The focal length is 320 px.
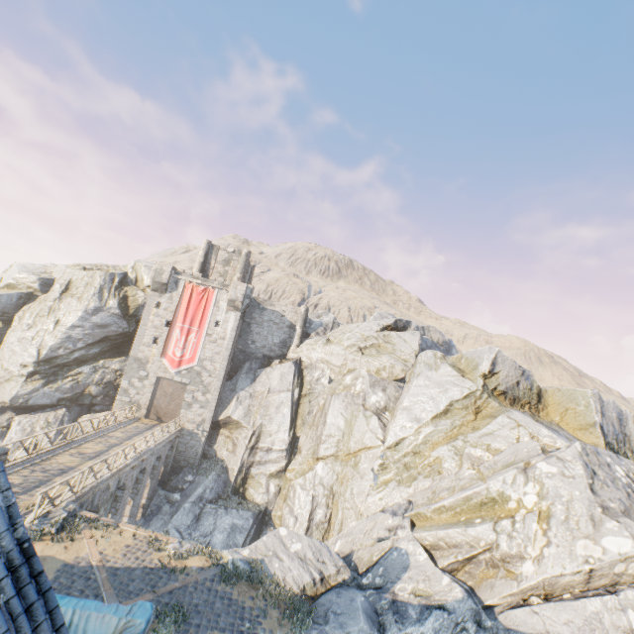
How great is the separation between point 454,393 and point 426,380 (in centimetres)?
218

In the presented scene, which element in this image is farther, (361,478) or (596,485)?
(361,478)

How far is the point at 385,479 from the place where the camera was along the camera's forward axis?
1977 centimetres

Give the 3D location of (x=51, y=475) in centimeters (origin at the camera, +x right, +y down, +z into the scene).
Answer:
(-1316, 786, 1568)

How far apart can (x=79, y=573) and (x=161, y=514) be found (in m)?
16.9

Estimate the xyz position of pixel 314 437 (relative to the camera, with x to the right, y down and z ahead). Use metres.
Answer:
(-0.21, 10.14, 26.70)

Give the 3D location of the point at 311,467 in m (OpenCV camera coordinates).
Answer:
(-0.42, 11.54, 24.38)

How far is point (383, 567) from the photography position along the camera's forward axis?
496 inches

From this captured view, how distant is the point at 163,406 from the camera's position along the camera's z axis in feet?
98.9

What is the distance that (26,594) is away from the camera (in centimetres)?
317

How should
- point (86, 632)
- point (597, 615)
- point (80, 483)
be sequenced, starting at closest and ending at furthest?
point (86, 632) → point (597, 615) → point (80, 483)

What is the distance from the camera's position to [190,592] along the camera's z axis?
34.8 ft

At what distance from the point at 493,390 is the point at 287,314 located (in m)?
21.3

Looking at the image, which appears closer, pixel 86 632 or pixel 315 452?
pixel 86 632

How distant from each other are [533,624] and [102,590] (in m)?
13.2

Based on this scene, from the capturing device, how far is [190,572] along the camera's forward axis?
1156 centimetres

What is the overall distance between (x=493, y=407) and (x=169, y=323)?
2953cm

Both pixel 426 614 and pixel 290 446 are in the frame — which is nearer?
pixel 426 614

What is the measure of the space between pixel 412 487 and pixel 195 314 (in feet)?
78.8

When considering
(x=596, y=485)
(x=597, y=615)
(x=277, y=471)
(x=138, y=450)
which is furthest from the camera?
(x=277, y=471)

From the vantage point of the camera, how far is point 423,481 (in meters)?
18.5

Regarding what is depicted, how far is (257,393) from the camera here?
3169cm

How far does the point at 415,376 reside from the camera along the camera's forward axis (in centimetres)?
2422
